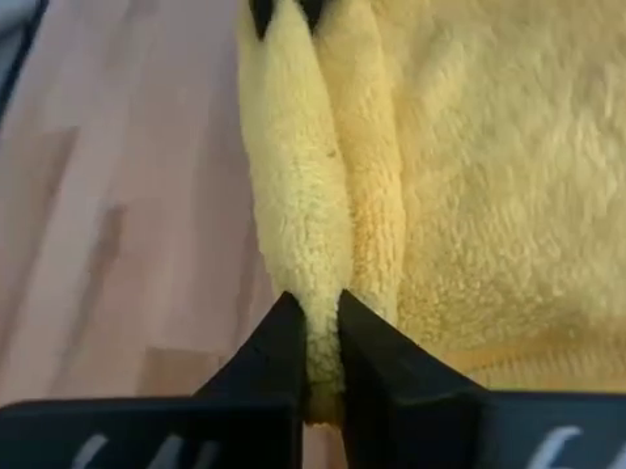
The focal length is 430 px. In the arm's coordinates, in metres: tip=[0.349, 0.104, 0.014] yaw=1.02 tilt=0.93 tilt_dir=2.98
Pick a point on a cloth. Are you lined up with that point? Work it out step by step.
Cloth: at (318, 262)
Where the gripper would land, going straight down: (347, 330)
Gap right in the picture: about 0.004 m
Gap up in the picture: about 0.008 m
Picture right, in the arm's axes = (cos(yaw), sin(yaw)) = (cos(1.02), sin(1.02)) = (0.523, 0.852)
Picture up, in the arm's axes = (-sin(yaw), cos(yaw)) = (-0.852, 0.523)
Move = gap right * picture right + gap up * picture up = 0.004 * (0.523, 0.852) + 0.008 * (-0.852, 0.523) = (-0.005, 0.008) m
Goal = tip + move = (0.349, 0.104) + (-0.005, 0.008) = (0.344, 0.112) m
Distance to move = sqrt((-0.005)^2 + 0.008^2) = 0.009 m
Lined up (within 0.02 m)? 0.009 < 0.02, so yes
